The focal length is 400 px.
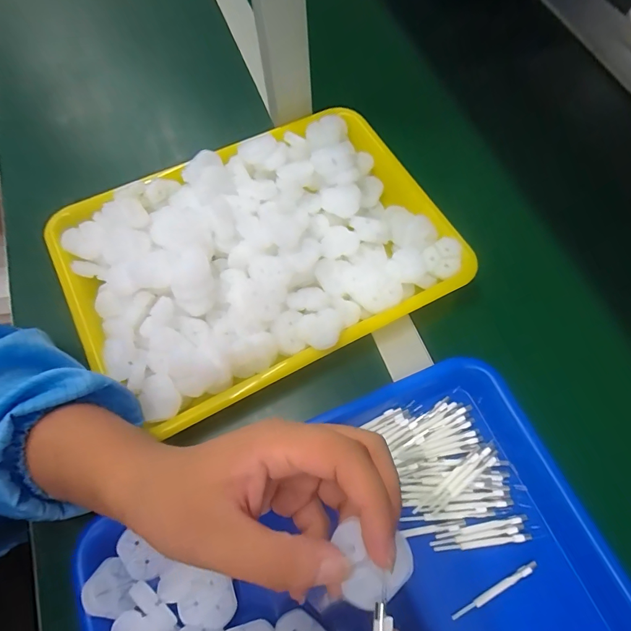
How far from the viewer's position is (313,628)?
23.5 centimetres

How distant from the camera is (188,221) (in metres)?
0.370

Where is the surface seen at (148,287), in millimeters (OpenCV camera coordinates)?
(-138, -22, 344)

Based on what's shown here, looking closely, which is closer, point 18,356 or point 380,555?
point 380,555

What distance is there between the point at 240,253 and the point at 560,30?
788 mm

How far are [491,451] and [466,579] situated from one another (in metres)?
0.092

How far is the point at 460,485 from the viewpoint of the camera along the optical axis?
0.904ft

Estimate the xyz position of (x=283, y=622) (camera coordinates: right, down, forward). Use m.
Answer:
(-0.020, 0.196, 0.236)

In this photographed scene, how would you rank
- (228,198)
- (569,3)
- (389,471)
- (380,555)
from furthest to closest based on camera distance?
1. (569,3)
2. (228,198)
3. (389,471)
4. (380,555)

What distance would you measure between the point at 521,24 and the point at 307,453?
888mm

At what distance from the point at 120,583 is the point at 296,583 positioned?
16.9 cm

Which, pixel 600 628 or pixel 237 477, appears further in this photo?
pixel 600 628

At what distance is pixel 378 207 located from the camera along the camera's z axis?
1.355ft

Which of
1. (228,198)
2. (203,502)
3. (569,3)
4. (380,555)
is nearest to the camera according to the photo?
(380,555)

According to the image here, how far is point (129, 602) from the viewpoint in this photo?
0.252 meters

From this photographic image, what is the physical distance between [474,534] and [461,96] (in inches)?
35.03

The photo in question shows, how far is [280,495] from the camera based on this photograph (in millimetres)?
220

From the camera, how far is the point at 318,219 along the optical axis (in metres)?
0.391

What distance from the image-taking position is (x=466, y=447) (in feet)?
0.966

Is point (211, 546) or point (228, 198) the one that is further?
point (228, 198)

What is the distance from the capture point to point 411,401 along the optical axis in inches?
12.23

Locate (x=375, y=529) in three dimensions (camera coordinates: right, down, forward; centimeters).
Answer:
(2.5, 8.7, 15.3)
